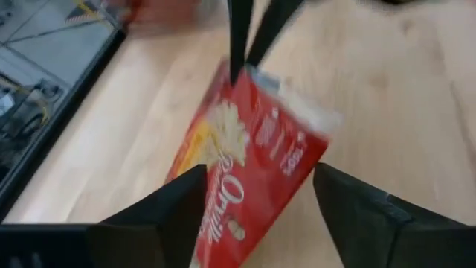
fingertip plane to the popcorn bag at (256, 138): 1.5cm
